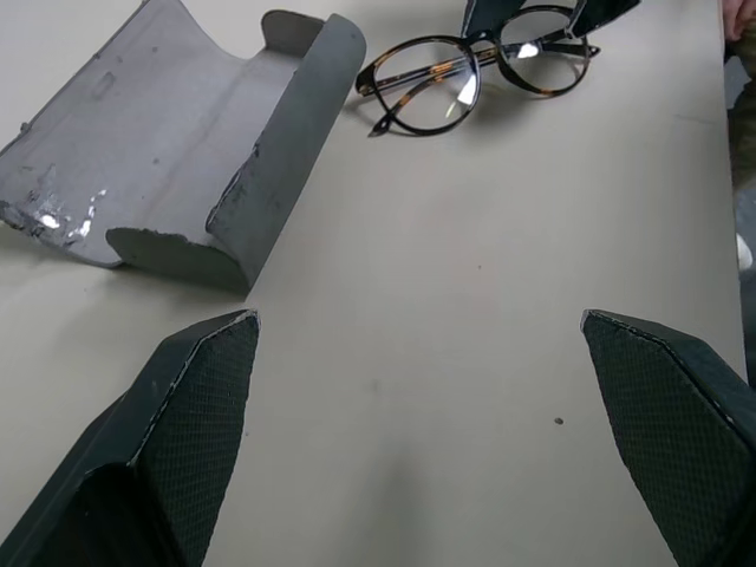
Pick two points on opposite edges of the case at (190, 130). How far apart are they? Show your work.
Physical size: about 11.6 cm
Opposite edges: (74, 74), (303, 184)
Apparent size = sqrt((303 - 74)^2 + (184 - 74)^2) = 254 px
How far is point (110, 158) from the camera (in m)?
0.218
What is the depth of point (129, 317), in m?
0.184
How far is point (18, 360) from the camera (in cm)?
17.7
